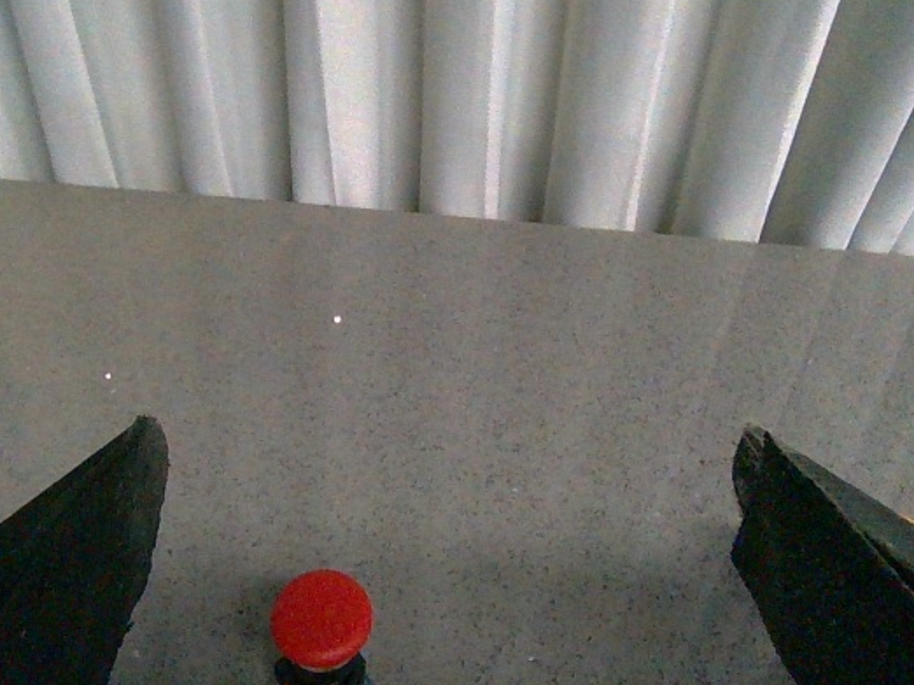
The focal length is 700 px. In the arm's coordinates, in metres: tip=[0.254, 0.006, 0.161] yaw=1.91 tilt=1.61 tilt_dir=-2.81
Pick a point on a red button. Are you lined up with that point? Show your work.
Red button: at (321, 629)
Spot straight below the gripper: below the picture
Error right in the picture: about -0.025 m
Error up in the picture: about 0.087 m
Picture right, in the arm's axes = (cos(yaw), sin(yaw)) = (cos(1.91), sin(1.91)) = (-0.333, 0.943)
Picture up, in the arm's axes = (-sin(yaw), cos(yaw)) = (-0.943, -0.333)
Move = error right * picture right + error up * picture up = -0.025 * (-0.333, 0.943) + 0.087 * (-0.943, -0.333) = (-0.074, -0.053) m
Goal = tip + move = (0.254, 0.006) + (-0.074, -0.053) = (0.180, -0.047) m
Distance to move = sqrt((-0.074)^2 + (-0.053)^2) = 0.091 m
Lined up (within 0.02 m)? 0.091 >= 0.02, so no
